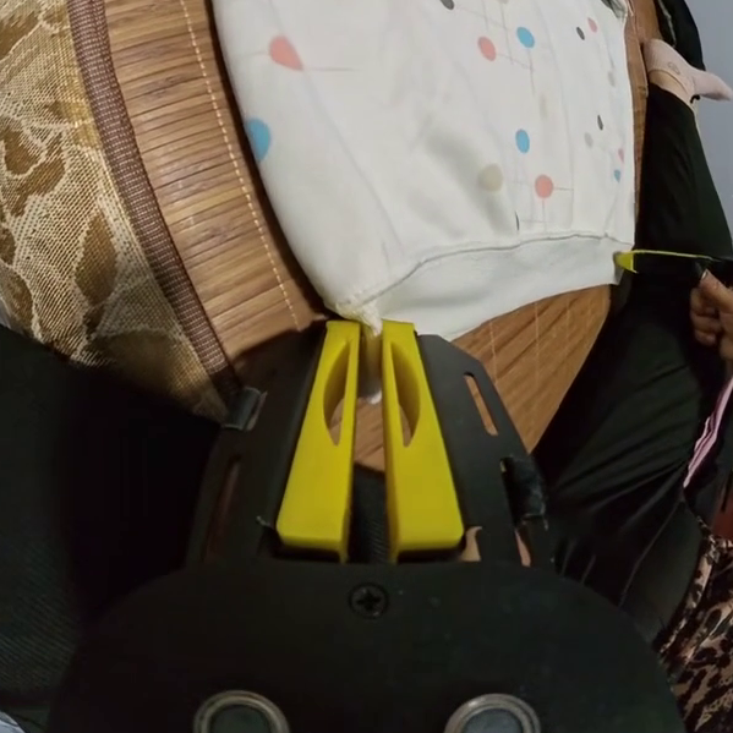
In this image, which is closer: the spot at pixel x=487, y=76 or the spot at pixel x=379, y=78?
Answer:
spot at pixel x=379, y=78
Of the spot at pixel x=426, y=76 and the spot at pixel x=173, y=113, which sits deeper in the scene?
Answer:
spot at pixel x=426, y=76
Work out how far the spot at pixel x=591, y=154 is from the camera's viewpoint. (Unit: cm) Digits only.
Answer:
35.1
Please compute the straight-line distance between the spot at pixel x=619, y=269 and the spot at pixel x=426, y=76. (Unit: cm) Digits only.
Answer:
49.4
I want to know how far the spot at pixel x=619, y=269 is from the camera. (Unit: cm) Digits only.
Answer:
48.7
